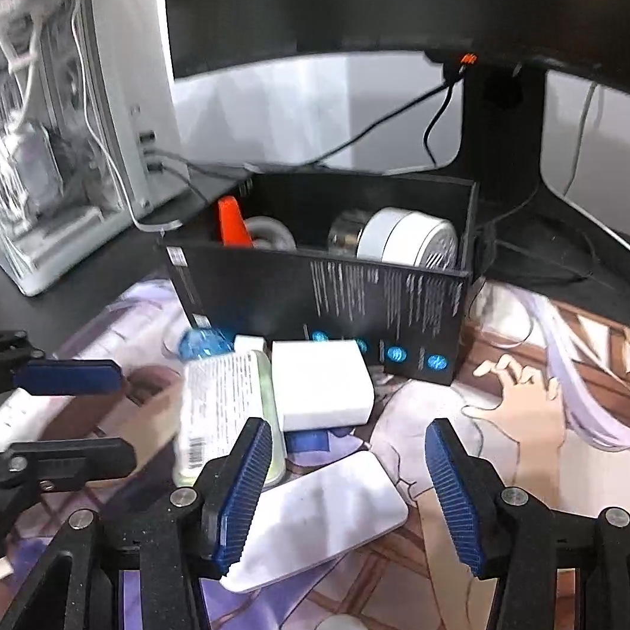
Suppose the camera sits at the origin with axes x right, y up, z backward. Where, in mm, is the green-yellow labelled pack? Answer: (-61, -35, -171)
Determine the 3D coordinates of the white cylinder in the camera frame, defined as x right, y up, z backward, and express them in mm. Answer: (34, 56, -200)
What is the camera-relative position of the white square charger, in mm, with the axes x right, y up, z backward? Answer: (-13, -20, -169)
Express the location of the orange cone relative to the camera as a 3D vector in mm, with the axes being x right, y up, z backward. Answer: (-63, 63, -187)
